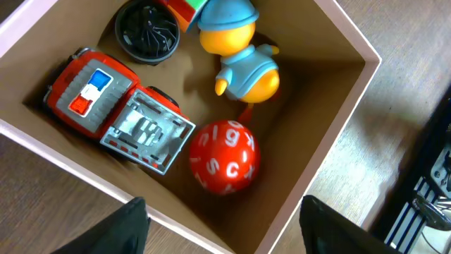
Input: Is the ball's width bigger than 10 centimeters? Write 1 for yes and 0 for no.
Output: 0
Input: Please tell me the depth of the ball as seen from the camera. Report lengths in centimetres. Leave out the unit.
Output: 19.4
